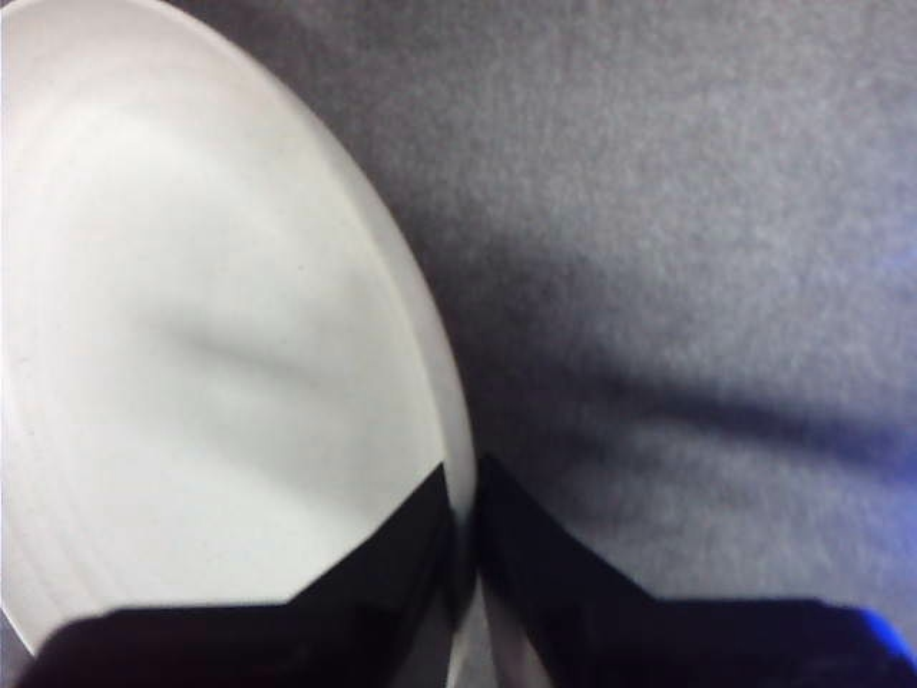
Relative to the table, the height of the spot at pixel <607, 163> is 0.0 inches.
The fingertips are 1.8 inches off the table.
